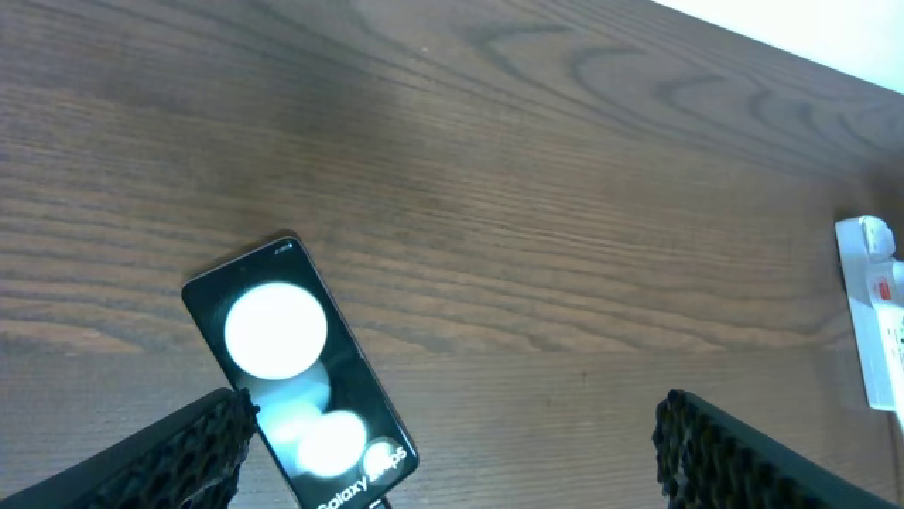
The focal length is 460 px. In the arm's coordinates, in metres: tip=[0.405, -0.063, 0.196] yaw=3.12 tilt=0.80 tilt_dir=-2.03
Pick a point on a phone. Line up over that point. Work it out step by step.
Phone: pixel (277, 334)
Spot straight below the gripper: (321, 387)
Offset right in the image ≈ -0.028 m
Offset up in the image ≈ 0.029 m
Image right, in the arm's axes = (cos(yaw), sin(yaw)) = (cos(3.12), sin(3.12)) = (-1.000, 0.022)
Image up, in the arm's axes = (-sin(yaw), cos(yaw)) = (-0.022, -1.000)
Move = offset right × image right + offset up × image up = -0.028 × (-1.000, 0.022) + 0.029 × (-0.022, -1.000) = (0.027, -0.030) m
New position = tip + move = (0.405, -0.063) + (0.027, -0.030) = (0.432, -0.093) m
Length of the move = √(0.027² + (-0.030)²) = 0.040 m
Lined up before the move (within 0.02 m)? 0.040 ≥ 0.02, so no
